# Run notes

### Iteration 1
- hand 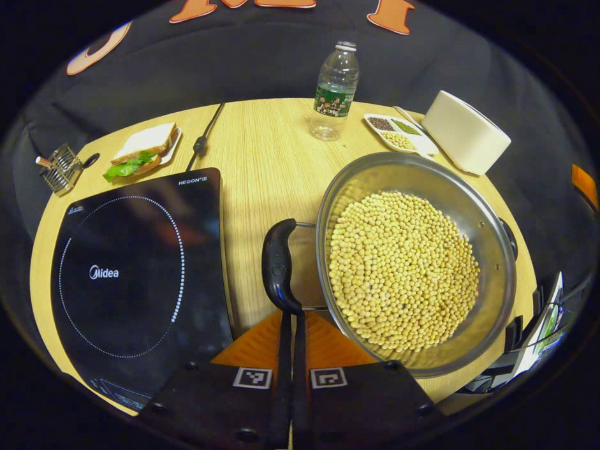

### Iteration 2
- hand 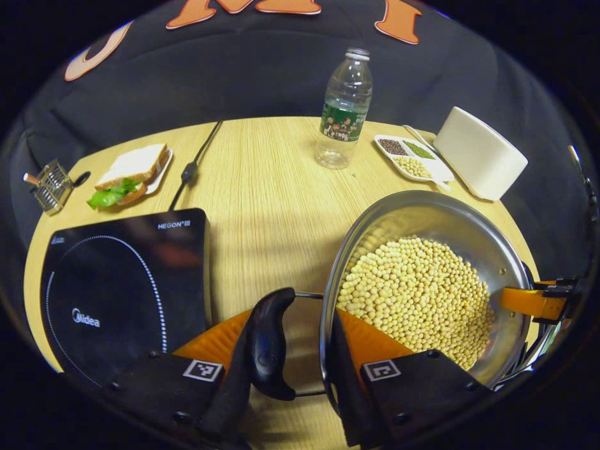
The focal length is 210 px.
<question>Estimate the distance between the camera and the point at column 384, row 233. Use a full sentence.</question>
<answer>The depth of the point at column 384, row 233 is 20.5cm.</answer>
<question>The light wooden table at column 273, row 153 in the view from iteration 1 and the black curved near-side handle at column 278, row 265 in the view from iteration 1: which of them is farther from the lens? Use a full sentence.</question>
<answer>Comparing the light wooden table at column 273, row 153 in the view from iteration 1 with the black curved near-side handle at column 278, row 265 in the view from iteration 1, the object at greater depth is the light wooden table.</answer>
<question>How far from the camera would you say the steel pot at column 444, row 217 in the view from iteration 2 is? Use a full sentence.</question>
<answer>The camera depth at the steel pot at column 444, row 217 in the view from iteration 2 is 20.7cm.</answer>
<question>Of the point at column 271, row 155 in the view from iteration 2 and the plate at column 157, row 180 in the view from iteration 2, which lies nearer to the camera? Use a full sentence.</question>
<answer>Looking at the point at column 271, row 155 in the view from iteration 2 and the plate at column 157, row 180 in the view from iteration 2, the camera sits closer to the plate at column 157, row 180 in the view from iteration 2.</answer>
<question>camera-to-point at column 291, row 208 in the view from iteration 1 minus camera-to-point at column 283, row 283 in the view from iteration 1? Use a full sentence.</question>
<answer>Behind the point at column 283, row 283 in the view from iteration 1, at a greater camera distance, sits the point at column 291, row 208 in the view from iteration 1, by 12.8cm.</answer>
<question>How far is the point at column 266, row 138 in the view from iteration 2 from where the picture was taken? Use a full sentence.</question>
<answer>Relative to the camera, the point at column 266, row 138 in the view from iteration 2 sits at a depth of 39.1cm.</answer>
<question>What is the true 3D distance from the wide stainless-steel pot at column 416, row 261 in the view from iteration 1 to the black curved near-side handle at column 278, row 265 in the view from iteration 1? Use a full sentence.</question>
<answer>A string stretched from the wide stainless-steel pot at column 416, row 261 in the view from iteration 1 to the black curved near-side handle at column 278, row 265 in the view from iteration 1 would measure 18.8cm.</answer>
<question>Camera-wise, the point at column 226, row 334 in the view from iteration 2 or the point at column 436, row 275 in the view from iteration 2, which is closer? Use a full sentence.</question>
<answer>Looking at the point at column 226, row 334 in the view from iteration 2 and the point at column 436, row 275 in the view from iteration 2, what sits nearer the lens is the point at column 226, row 334 in the view from iteration 2.</answer>
